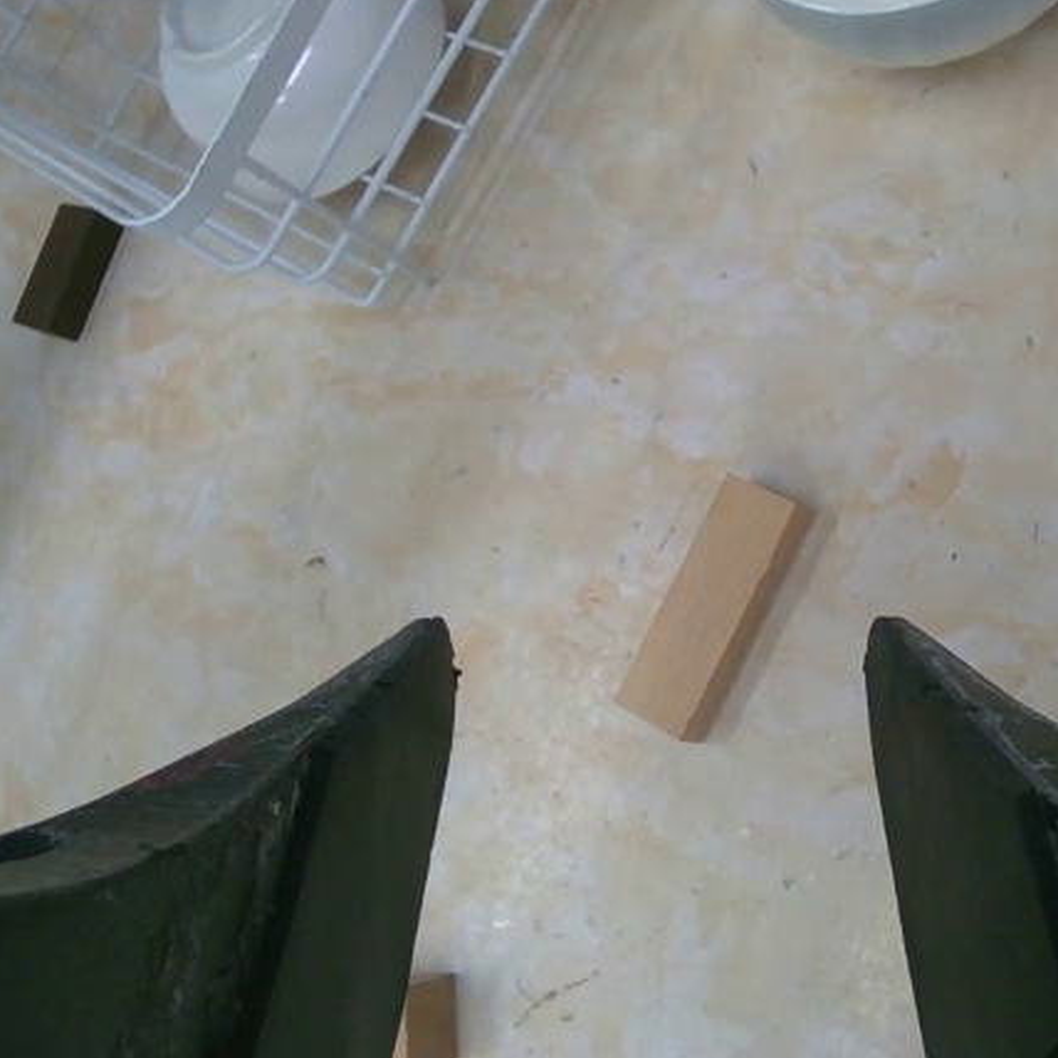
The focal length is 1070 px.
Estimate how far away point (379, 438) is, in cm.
39.3
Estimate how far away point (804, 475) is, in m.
0.321
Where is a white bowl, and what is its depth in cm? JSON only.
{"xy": [915, 8], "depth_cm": 27.2}
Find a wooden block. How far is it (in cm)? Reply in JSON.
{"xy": [713, 609], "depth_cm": 30.6}
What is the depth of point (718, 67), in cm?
37.2
